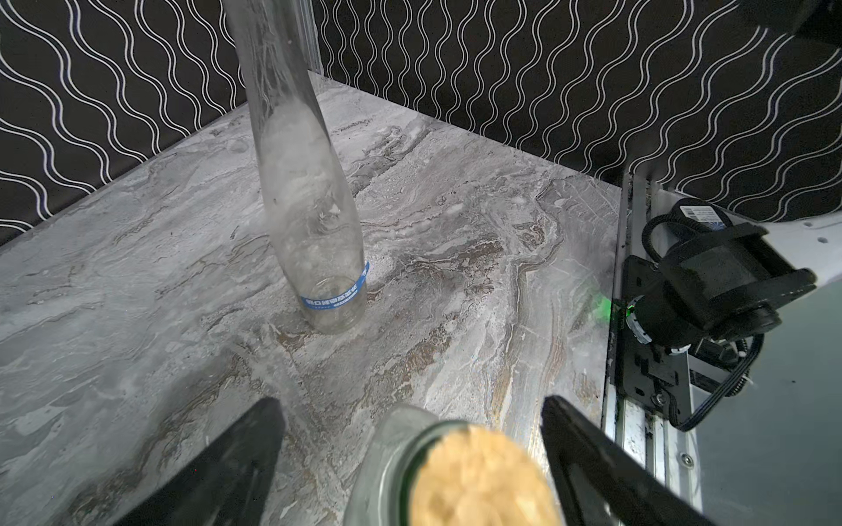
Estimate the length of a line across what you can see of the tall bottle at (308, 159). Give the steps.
Real size ≈ 4.9 cm
Endpoints: (259, 170), (336, 154)
Size in the image = sqrt((336 - 259)^2 + (170 - 154)^2) = 79 px
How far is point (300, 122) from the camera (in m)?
0.168
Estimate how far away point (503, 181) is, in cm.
51.3
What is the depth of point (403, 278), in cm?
38.9
